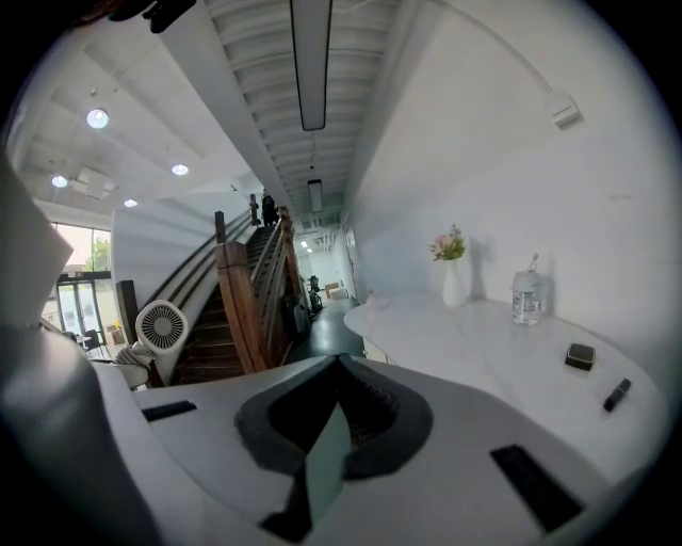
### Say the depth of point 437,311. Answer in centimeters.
approx. 59.7 cm

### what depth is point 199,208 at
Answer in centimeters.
approx. 218.3 cm

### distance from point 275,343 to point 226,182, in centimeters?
approx. 525.4 cm

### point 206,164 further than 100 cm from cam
yes

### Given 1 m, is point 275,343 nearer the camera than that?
no

